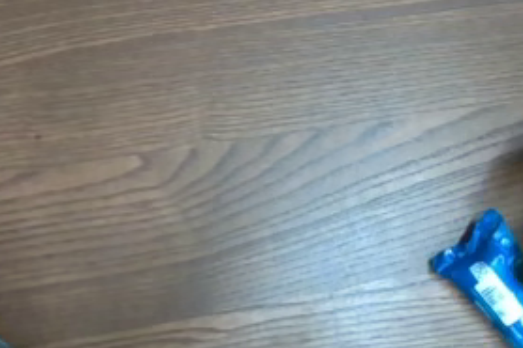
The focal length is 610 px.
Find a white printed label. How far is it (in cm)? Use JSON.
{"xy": [493, 292], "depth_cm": 43.4}
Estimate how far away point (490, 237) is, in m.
0.437
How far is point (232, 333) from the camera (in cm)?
43.7
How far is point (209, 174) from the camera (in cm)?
45.1
